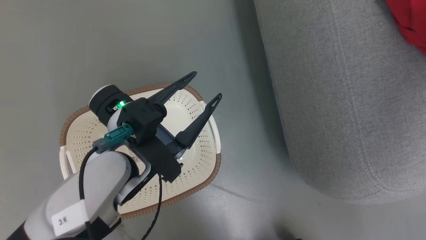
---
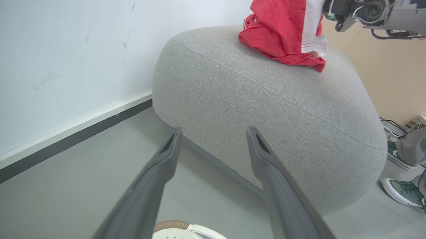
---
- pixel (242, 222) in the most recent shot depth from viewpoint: 42.2 centimeters
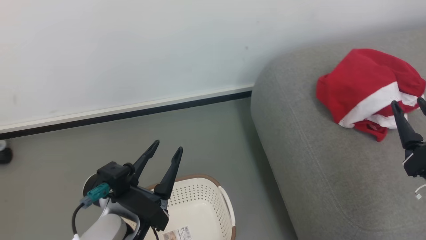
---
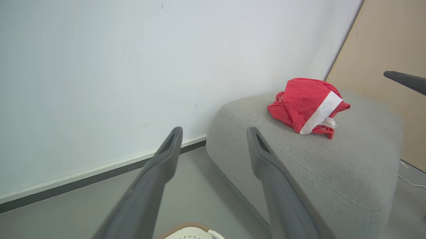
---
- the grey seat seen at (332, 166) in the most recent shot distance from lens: 37.9 centimeters
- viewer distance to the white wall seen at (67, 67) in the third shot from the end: 32.5 centimeters
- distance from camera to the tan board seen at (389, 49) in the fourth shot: 91.4 centimeters
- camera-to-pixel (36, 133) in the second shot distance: 33.8 centimeters
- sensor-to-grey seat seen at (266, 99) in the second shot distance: 30.2 centimeters
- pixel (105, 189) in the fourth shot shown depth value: 56.7 centimeters
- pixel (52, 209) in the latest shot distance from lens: 47.2 centimeters
